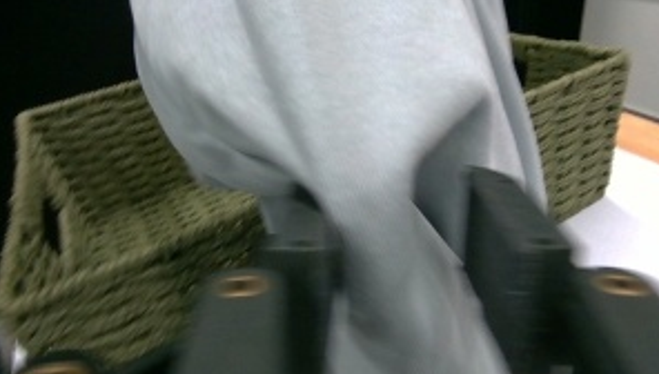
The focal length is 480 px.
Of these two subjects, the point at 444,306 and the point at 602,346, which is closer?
the point at 602,346

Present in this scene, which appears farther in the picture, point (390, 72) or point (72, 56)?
point (72, 56)

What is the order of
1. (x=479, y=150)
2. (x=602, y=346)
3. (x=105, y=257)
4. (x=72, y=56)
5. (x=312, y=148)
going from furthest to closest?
(x=72, y=56), (x=105, y=257), (x=479, y=150), (x=312, y=148), (x=602, y=346)

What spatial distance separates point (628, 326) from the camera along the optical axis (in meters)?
0.059

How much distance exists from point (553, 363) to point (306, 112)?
63 mm

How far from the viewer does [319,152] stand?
0.094m

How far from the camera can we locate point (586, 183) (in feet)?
1.120

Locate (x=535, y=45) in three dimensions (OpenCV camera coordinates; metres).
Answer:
(0.161, -0.110, 0.363)

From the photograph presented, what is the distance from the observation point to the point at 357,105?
0.312 feet

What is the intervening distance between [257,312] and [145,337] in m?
0.194

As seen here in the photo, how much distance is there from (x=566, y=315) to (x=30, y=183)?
32.6 cm

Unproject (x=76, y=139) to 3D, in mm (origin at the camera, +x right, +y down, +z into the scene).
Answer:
(-211, -40, 418)

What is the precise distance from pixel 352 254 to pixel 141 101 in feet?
1.250

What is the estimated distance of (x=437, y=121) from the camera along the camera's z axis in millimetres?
98

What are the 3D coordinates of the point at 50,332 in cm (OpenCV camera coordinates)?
(-11.9, 6.2, 21.4)

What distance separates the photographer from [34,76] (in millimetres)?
912

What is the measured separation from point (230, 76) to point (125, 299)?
156 mm

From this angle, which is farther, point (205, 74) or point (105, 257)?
point (105, 257)

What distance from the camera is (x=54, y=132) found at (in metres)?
0.409

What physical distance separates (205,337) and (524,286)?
0.048 metres

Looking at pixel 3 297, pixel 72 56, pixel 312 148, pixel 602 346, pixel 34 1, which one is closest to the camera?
pixel 602 346

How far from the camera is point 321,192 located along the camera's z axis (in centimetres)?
9.5

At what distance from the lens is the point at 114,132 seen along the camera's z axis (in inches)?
16.89
